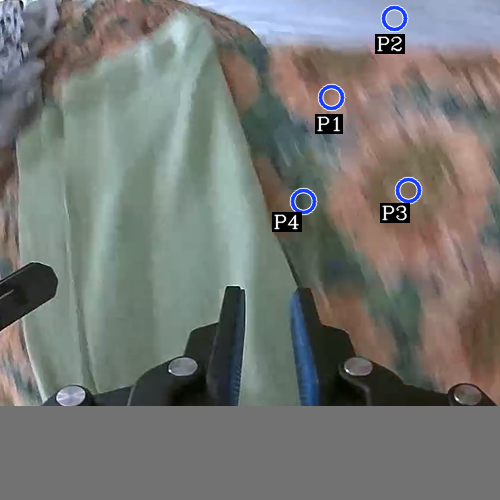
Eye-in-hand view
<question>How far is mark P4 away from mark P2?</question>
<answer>115.4 cm</answer>
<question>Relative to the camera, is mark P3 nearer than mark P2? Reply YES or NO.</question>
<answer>YES</answer>
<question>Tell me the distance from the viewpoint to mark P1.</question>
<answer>21.8 cm</answer>
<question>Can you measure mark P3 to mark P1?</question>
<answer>7.8 cm</answer>
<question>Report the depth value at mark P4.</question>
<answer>20.0 cm</answer>
